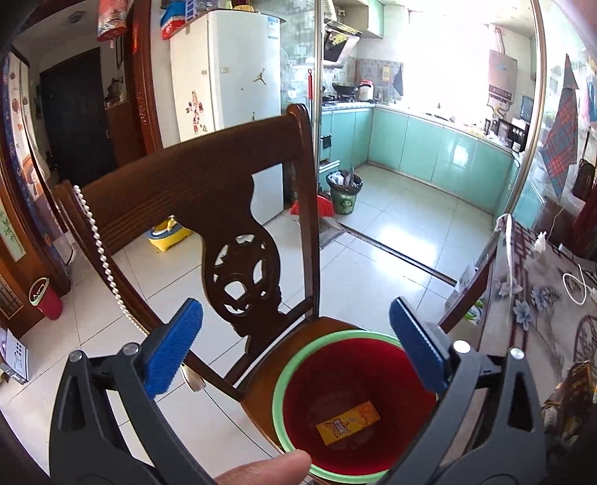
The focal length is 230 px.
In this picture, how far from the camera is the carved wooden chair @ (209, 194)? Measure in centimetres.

About 29.4 centimetres.

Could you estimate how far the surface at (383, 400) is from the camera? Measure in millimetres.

About 358 millimetres.

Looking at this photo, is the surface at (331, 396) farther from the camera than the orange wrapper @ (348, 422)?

Yep.

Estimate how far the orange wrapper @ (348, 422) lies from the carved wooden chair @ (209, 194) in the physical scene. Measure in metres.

About 0.503 metres.

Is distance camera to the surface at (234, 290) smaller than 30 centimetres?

Nope.

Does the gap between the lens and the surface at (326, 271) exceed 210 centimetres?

Nope.

